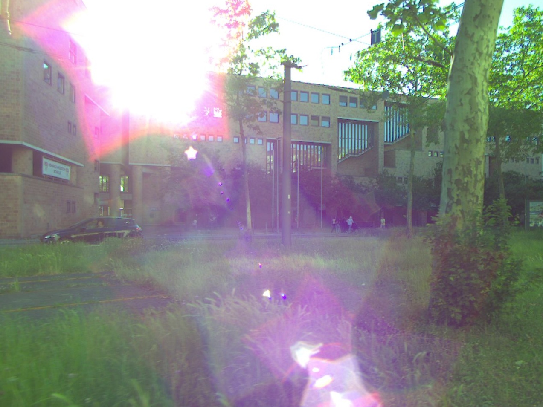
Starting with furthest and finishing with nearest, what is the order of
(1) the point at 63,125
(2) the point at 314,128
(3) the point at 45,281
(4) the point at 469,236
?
1. (2) the point at 314,128
2. (1) the point at 63,125
3. (3) the point at 45,281
4. (4) the point at 469,236

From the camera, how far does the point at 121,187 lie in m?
57.3

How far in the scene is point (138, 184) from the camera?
53471 mm

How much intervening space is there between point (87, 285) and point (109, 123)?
48422 millimetres

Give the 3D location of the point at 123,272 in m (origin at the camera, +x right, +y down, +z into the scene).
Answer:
(-3.48, 1.56, 9.56)

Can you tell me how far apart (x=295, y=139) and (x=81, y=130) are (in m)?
33.3

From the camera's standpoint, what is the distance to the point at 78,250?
12294 mm

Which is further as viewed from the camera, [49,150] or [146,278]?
[49,150]

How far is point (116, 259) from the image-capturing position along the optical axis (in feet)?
33.3

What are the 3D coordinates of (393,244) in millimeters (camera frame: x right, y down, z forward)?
(4996, 1628, 17824)

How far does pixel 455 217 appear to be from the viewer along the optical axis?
16.3 ft

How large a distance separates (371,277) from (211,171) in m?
32.2

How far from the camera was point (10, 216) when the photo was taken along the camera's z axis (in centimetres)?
2616

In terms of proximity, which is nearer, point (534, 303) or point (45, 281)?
point (534, 303)

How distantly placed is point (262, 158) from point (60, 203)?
31.9 metres

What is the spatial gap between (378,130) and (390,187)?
1907 cm

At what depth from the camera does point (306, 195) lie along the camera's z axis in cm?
4843

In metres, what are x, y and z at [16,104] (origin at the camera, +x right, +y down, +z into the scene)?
(-16.75, -6.27, 26.45)

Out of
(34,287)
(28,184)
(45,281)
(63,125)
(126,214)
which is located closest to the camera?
(34,287)

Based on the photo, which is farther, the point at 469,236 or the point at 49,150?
the point at 49,150

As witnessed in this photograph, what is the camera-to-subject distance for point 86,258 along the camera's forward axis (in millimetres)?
11435

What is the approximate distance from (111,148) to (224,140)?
15.1 m

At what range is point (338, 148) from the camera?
2752 inches
